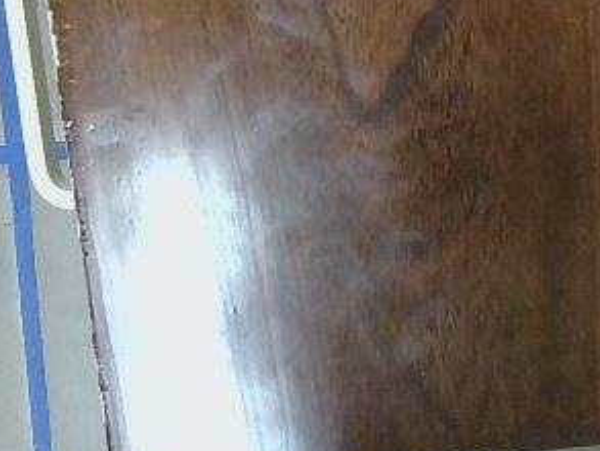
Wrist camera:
Q: In three-dimensional space, how far apart are the surface at (95, 408) and the surface at (508, 87)?
A: Best guess: 34.7 cm.
Q: What's the distance between the surface at (293, 68) and the surface at (1, 228)?
A: Best guess: 29.6 cm.
Q: Depth estimate for the surface at (293, 68), please.
A: Its depth is about 30.3 cm.
Q: Need to know if the surface at (508, 87) is further from the camera than the surface at (1, 228). Yes or no?
A: No
Q: How far back from the surface at (80, 42) is the surface at (95, 408) along the optical axis?
A: By about 24.6 cm.
